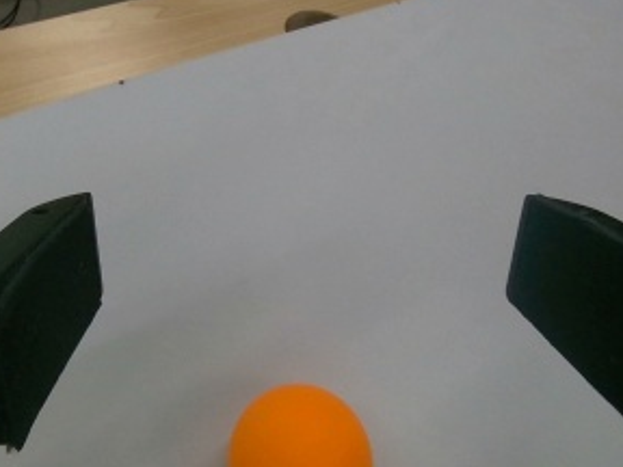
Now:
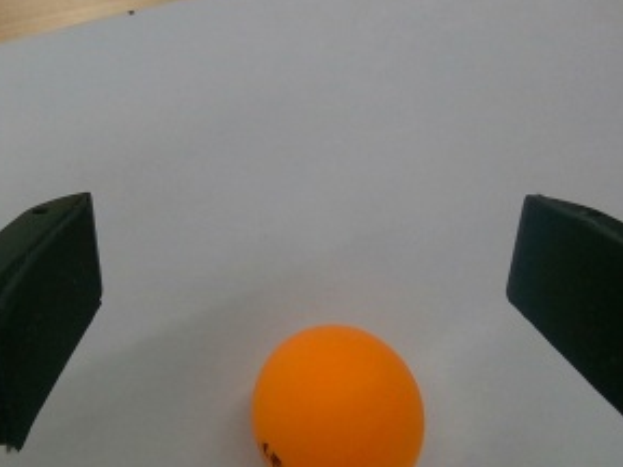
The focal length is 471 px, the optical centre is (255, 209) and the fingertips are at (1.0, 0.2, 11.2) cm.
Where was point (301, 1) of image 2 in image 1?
[281, 62]
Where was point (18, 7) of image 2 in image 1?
[19, 73]
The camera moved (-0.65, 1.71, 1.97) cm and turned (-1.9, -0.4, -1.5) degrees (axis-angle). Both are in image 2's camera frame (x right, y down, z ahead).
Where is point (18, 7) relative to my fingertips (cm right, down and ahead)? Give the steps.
Same point in image 1: (19, 73)
Lens distortion: small
Without the rotation = (19, 73) rotated by (1.9, 0.4, 1.5) degrees = (25, 50)
Shift in y = 50 - 7 = 43 px
Pixels from centre = 50 - 209 = -159 px
Depth = (focal length * move down - pixels from centre * move ahead) / shift = (471 * 1.71 - (-159) * 1.97) / 43 = (805.41 - (-313.23)) / 43 = 1118.64 / 43 = 26.0 cm
Right of the camera ~ -13.2 cm
Down from the camera ~ -11.3 cm
From the fingertips = (right, down, depth) - fingertips = (-13.2, -11.3, 26.0) - (1.0, 0.2, 11.2) = (-14.2, -11.5, 14.8) cm
Between the fingers? no
